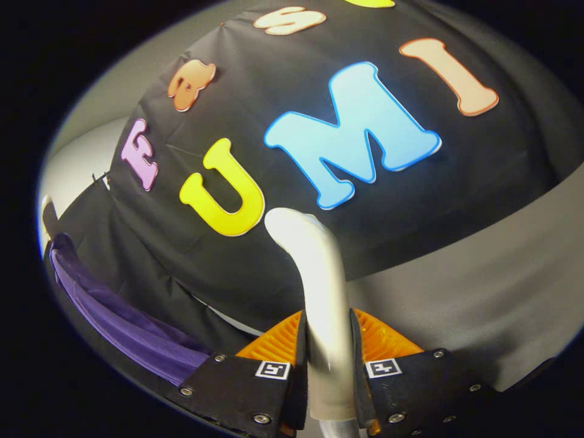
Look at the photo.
Query: Hey, which is nearer the camera, point (x=474, y=311) or point (x=185, y=154)?
Result: point (x=474, y=311)
Query: Tell me how far into the scene point (x=330, y=163) sits, measured from the camera. (Unit: metres) Round it.
Result: 0.47
Query: Distance of point (x=250, y=188) from the lens (metres)? Round it.
Result: 0.59
Query: Looking at this photo, is point (x=251, y=174) or point (x=390, y=335) farther from where the picture was taken?
Result: point (x=251, y=174)
Query: Camera-to-point (x=232, y=111) range (metres)? Round it.
Result: 0.48
Query: What distance separates point (x=390, y=335) from point (x=232, y=111) (metres)? Round it.
Result: 0.63
